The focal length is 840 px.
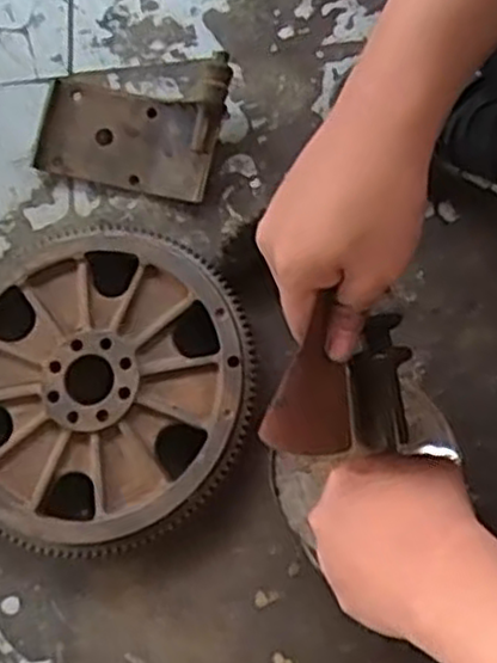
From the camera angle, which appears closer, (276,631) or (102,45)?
(276,631)

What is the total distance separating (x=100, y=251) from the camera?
86.6cm

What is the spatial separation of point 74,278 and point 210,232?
0.484 ft

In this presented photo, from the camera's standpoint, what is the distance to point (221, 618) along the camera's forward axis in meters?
0.81

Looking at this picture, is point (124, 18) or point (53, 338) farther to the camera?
point (124, 18)

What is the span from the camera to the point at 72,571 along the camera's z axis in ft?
2.79

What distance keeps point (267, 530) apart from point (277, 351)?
170 mm

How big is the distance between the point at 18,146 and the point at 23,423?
30.8 cm

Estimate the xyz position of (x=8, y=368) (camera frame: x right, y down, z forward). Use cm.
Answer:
(-23.3, 3.4, 85.8)

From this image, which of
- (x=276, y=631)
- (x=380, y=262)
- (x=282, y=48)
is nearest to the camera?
(x=380, y=262)

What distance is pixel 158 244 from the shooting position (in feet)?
2.82

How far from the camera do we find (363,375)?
20.26 inches

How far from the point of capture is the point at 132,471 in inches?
32.52

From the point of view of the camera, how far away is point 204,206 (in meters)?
0.90

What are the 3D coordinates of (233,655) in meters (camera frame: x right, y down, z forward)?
(-0.012, 0.295, 0.811)

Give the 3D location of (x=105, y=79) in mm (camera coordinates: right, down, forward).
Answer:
(-160, -283, 943)

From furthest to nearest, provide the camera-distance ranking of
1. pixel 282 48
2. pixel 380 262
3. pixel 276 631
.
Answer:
pixel 282 48
pixel 276 631
pixel 380 262

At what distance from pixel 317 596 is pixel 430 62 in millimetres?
571

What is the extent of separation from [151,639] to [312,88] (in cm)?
58.0

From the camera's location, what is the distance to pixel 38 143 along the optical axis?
928 millimetres

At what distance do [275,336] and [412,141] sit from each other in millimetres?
452

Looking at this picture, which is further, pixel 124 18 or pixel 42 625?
pixel 124 18

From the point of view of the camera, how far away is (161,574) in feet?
2.74
